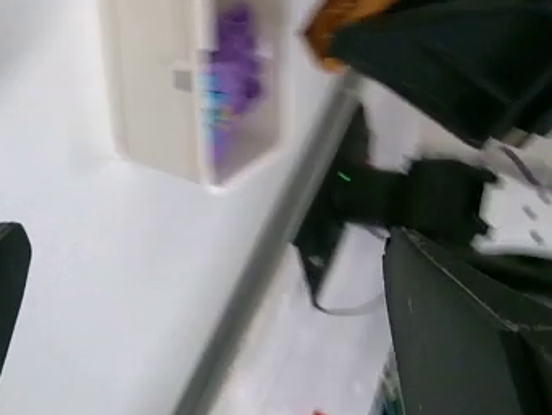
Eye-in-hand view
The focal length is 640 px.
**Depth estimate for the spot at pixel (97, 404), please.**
roughly 36.8 centimetres

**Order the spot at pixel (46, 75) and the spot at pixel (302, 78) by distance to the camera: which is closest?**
the spot at pixel (46, 75)

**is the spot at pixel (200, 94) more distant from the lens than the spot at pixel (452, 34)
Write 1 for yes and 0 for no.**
1

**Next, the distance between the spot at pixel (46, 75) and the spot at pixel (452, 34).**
roughly 17.9 centimetres

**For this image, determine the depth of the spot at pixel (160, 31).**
roughly 29.9 centimetres

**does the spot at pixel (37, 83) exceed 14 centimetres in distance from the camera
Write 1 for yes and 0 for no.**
1

